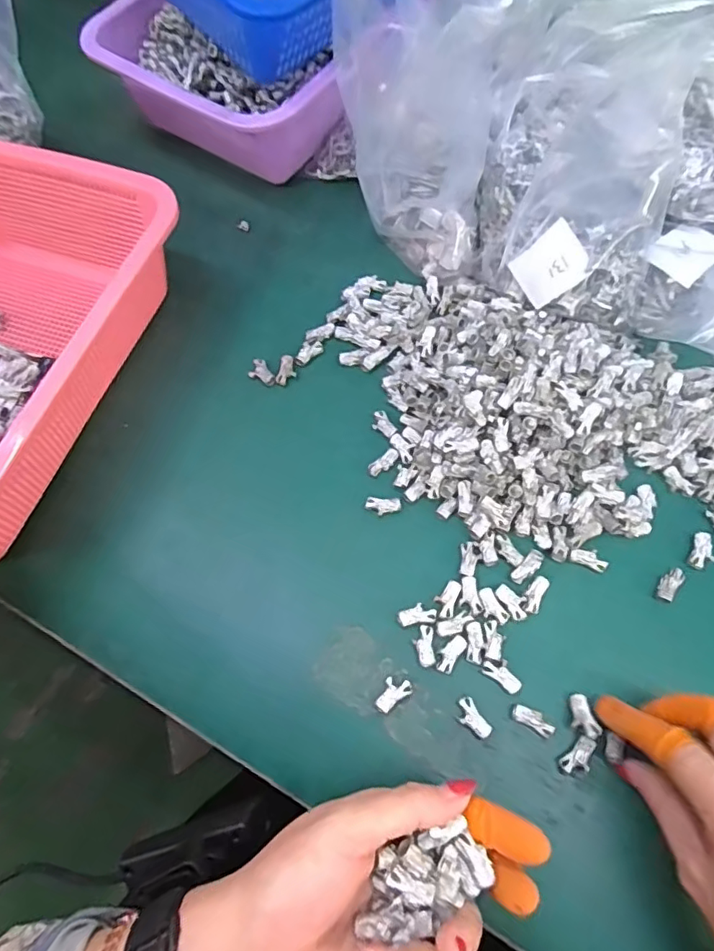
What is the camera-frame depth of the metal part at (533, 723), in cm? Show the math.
Opposite edges: (512, 707), (554, 733)
True size parallel to the image plane ≈ 2.7 cm
Apparent size = √((554 − 512)² + (733 − 707)²) = 49 px
Focal length ≈ 540 px
Depth = focal length × true size ÷ apparent size = 540 × 2.7 ÷ 49 = 29.8 cm
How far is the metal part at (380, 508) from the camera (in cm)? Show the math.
Opposite edges: (364, 506), (401, 508)
True size parallel to the image plane ≈ 2.4 cm
Apparent size = √((401 − 364)² + (508 − 506)²) = 37 px
Depth = focal length × true size ÷ apparent size = 540 × 2.4 ÷ 37 = 35.0 cm
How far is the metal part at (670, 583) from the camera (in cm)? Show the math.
Opposite edges: (679, 567), (660, 600)
True size parallel to the image plane ≈ 2.3 cm
Apparent size = √((679 − 660)² + (600 − 567)²) = 38 px
Depth = focal length × true size ÷ apparent size = 540 × 2.3 ÷ 38 = 32.7 cm
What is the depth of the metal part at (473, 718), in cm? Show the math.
Opposite edges: (458, 700), (486, 739)
True size parallel to the image plane ≈ 2.6 cm
Apparent size = √((486 − 458)² + (739 − 700)²) = 48 px
Depth = focal length × true size ÷ apparent size = 540 × 2.6 ÷ 48 = 29.2 cm
